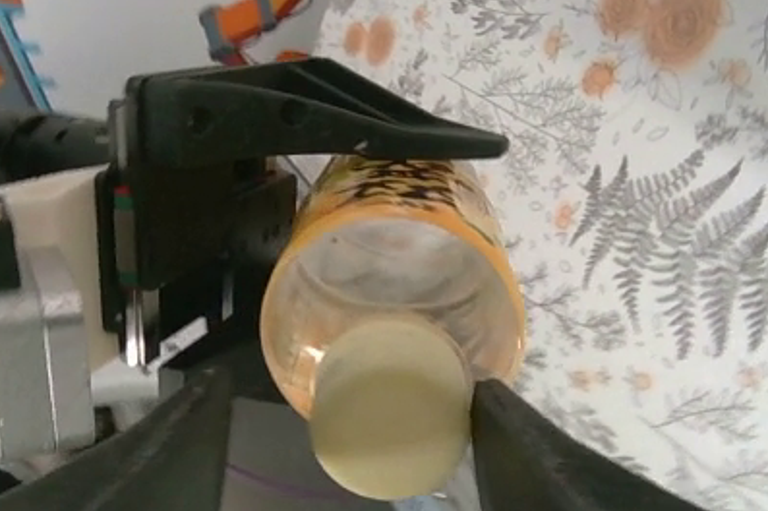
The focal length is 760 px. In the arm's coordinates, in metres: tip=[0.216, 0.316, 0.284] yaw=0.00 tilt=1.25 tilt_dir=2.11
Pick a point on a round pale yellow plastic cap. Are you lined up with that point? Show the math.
Round pale yellow plastic cap: at (395, 390)
Going straight down, the gripper lands at: (348, 389)
Offset right in the picture ≈ 0.015 m
Offset up in the picture ≈ 0.000 m
Picture right, in the arm's axes = (cos(yaw), sin(yaw)) = (cos(0.00), sin(0.00)) = (1.000, 0.000)
Picture up, in the arm's axes = (-sin(yaw), cos(yaw)) = (0.000, 1.000)
Move = offset right · picture right + offset up · picture up = 0.015 · (1.000, 0.000) + 0.000 · (0.000, 1.000) = (0.015, 0.000) m
New position = tip + move = (0.216, 0.316) + (0.015, 0.000) = (0.231, 0.316) m
Length of the move = √(0.015² + 0.000²) = 0.015 m
Lined up (within 0.02 m)? 0.015 < 0.02, so yes
